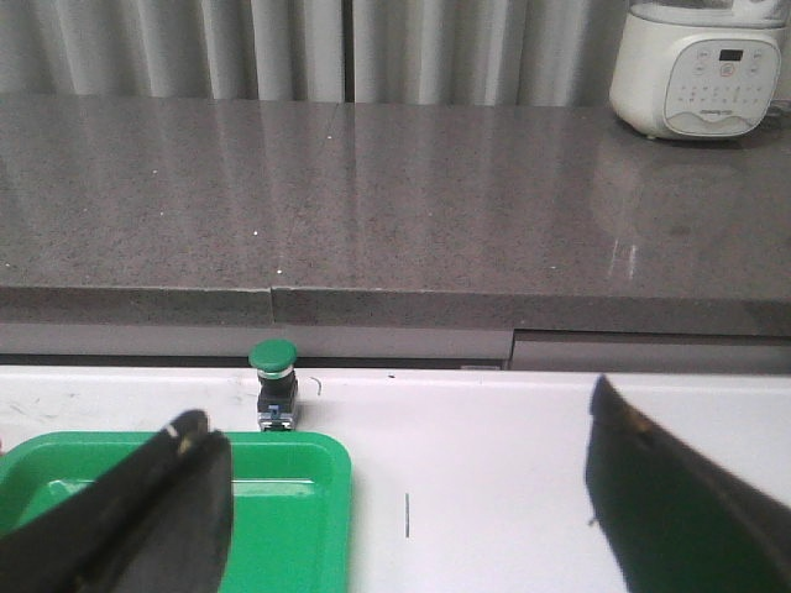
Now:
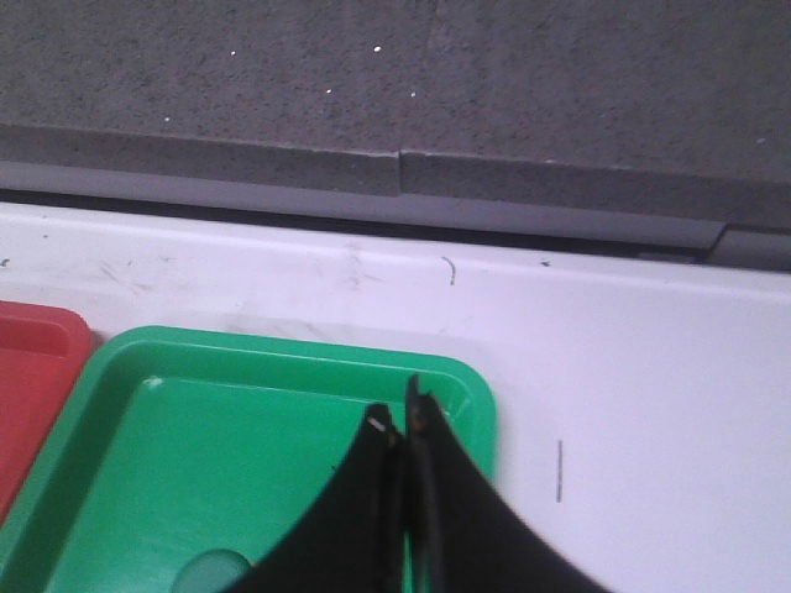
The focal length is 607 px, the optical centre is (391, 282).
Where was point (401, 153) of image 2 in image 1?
[272, 289]
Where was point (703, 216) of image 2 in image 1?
[490, 325]
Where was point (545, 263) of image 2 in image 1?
[391, 376]
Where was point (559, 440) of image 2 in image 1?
[406, 493]
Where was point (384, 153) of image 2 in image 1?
[260, 289]
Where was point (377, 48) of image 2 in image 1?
[255, 232]
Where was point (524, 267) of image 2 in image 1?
[374, 379]
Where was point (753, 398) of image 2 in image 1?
[544, 450]
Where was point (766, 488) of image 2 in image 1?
[558, 508]
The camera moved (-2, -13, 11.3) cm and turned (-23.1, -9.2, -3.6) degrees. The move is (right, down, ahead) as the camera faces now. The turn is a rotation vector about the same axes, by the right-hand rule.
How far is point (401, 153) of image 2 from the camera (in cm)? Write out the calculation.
Match in image 1: (272, 289)
Lens distortion: small
Without the rotation = (272, 289) rotated by (23.1, 9.2, 3.6) degrees = (374, 28)
Parallax in y = 28 - 153 = -125 px
Pixels from centre = 28 - 282 = -254 px
Depth = (focal length × move down - pixels from centre × move ahead) / parallax = (607 × (-13) - (-254) × 11.3) / (-125) = (-7891 - (-2870.2)) / (-125) = -5020.8 / (-125) = 40.2 cm
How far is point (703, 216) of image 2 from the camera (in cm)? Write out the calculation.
Match in image 1: (490, 325)
Lens distortion: small
Without the rotation = (490, 325) rotated by (23.1, 9.2, 3.6) degrees = (608, 79)
Parallax in y = 79 - 216 = -137 px
Pixels from centre = 79 - 282 = -203 px
Depth = (focal length × move down - pixels from centre × move ahead) / parallax = (607 × (-13) - (-203) × 11.3) / (-137) = (-7891 - (-2293.9)) / (-137) = -5597.1 / (-137) = 40.9 cm
